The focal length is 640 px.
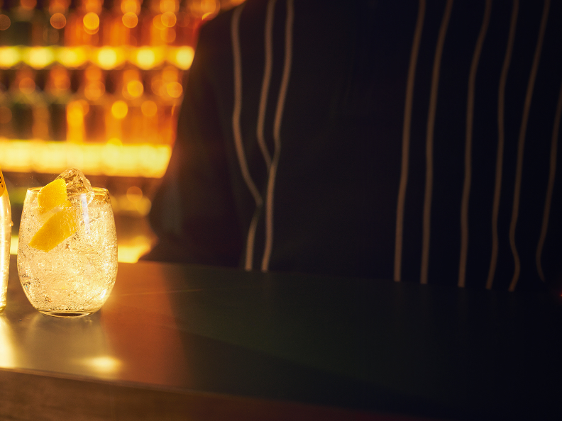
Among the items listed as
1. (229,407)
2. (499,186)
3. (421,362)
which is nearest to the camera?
(229,407)

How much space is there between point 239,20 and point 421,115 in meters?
0.40

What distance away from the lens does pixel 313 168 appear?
1.13m

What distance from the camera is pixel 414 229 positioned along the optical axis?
108cm

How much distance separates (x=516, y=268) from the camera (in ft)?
3.46

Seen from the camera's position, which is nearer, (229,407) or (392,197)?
(229,407)

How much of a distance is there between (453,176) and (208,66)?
0.51 meters

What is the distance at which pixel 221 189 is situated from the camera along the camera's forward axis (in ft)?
4.03

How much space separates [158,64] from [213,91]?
1.68 m

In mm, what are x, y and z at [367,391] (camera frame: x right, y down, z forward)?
(57, 120, 429)

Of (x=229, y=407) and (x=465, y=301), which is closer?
(x=229, y=407)

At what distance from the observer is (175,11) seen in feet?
9.15

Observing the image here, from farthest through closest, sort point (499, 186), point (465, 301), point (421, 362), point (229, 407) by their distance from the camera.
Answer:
1. point (499, 186)
2. point (465, 301)
3. point (421, 362)
4. point (229, 407)

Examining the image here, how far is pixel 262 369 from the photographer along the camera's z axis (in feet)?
1.52

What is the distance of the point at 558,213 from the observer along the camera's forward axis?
107cm

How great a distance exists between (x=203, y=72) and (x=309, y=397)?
940mm

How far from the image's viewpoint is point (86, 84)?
117 inches

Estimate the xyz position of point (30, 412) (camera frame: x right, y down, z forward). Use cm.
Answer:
(-18, 14, 44)

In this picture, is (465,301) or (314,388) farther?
(465,301)

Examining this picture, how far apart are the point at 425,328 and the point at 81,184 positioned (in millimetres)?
346

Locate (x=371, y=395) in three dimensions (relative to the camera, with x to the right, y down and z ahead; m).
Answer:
(0.06, 0.12, 0.42)

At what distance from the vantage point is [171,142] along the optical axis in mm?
2816

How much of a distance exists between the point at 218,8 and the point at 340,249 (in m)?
1.86
